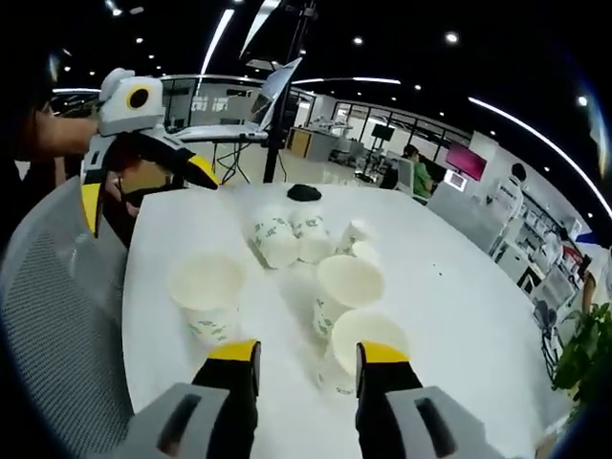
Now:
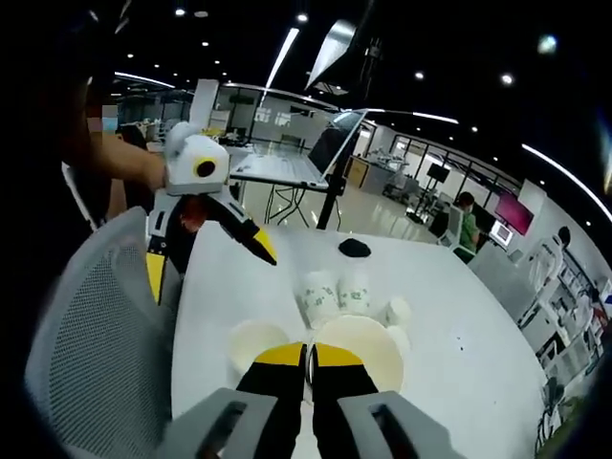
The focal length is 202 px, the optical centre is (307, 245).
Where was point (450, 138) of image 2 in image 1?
[393, 98]
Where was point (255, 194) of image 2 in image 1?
hidden
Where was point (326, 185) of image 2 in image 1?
[265, 134]
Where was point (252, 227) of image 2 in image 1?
[187, 152]
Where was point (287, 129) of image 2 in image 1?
[225, 112]
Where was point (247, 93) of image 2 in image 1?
[182, 83]
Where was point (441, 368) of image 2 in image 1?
[426, 294]
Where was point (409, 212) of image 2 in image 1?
[358, 173]
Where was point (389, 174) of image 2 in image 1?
[333, 140]
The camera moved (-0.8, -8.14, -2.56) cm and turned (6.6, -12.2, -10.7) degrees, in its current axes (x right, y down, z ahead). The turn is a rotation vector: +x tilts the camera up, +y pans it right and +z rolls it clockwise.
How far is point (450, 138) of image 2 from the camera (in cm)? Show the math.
Match in image 1: (393, 98)
Lens distortion: too large to triangulate
Estimated depth ≈ 372.7 cm
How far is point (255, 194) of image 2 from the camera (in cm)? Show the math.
Match in image 1: hidden, so can't triangulate
Estimated depth ≈ 264.2 cm
